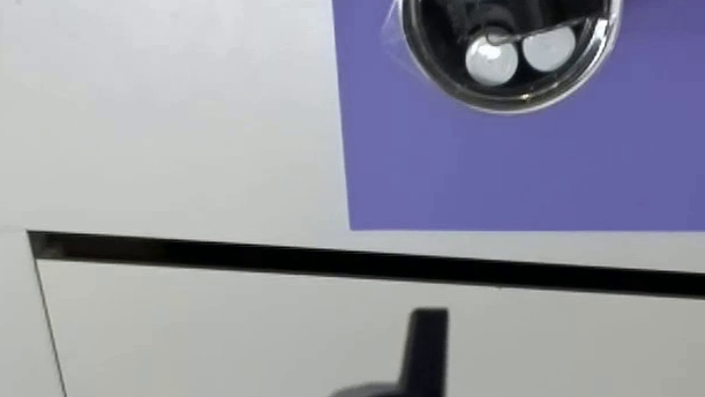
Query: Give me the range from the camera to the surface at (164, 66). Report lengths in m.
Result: ~0.457 m
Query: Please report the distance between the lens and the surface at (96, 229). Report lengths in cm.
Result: ~50.8 cm
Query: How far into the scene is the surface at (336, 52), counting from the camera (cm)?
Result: ~43.9 cm
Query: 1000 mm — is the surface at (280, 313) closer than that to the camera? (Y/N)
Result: Y
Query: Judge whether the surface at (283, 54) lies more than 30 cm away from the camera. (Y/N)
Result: Y
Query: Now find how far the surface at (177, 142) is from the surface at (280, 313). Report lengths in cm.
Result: ~12.0 cm
